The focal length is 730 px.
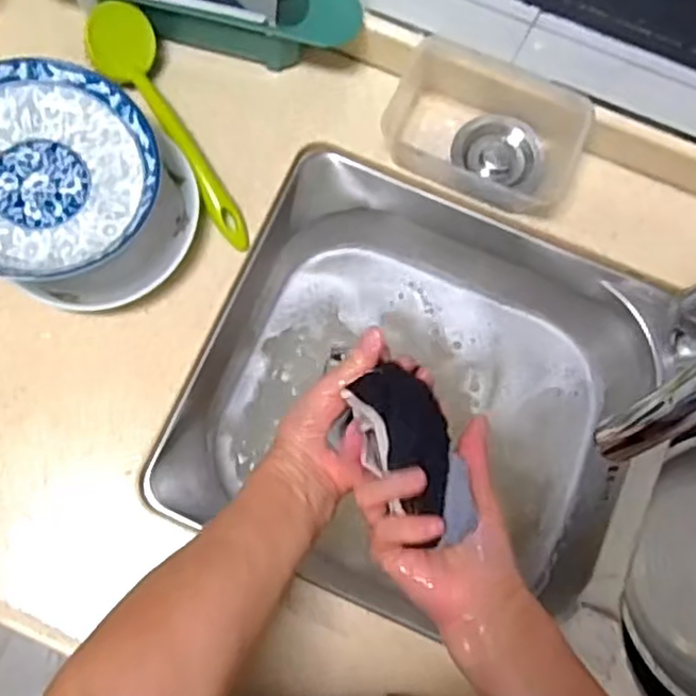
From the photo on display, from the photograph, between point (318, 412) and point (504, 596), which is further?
point (318, 412)

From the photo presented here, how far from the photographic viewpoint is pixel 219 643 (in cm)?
37.1

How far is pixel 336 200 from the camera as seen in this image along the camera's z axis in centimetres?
69.0

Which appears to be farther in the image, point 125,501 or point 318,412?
point 125,501

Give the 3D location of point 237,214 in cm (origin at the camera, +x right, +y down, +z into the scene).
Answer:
(-10.1, -12.0, 64.6)

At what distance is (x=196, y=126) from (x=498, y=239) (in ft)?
1.011

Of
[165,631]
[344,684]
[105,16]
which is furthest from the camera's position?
[105,16]

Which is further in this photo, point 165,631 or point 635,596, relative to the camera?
point 635,596

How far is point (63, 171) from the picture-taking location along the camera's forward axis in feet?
1.826

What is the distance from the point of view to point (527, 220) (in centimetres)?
68.6

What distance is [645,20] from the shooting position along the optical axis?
57.3 centimetres

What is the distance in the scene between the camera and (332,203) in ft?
2.269

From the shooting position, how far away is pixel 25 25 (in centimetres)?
68.2

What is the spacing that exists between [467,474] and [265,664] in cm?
24.3

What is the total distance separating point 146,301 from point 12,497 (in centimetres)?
19.8

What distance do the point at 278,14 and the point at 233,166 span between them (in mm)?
148

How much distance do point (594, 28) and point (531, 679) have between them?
1.581 feet

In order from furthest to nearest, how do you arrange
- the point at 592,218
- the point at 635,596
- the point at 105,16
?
1. the point at 635,596
2. the point at 592,218
3. the point at 105,16

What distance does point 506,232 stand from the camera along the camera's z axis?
70.5 cm

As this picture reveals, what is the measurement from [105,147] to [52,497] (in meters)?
0.287

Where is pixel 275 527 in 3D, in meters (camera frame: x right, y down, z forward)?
(-0.047, 0.111, 0.446)

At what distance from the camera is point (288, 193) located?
68.1 centimetres

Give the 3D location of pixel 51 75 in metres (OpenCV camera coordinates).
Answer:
(-0.236, -0.216, 0.556)
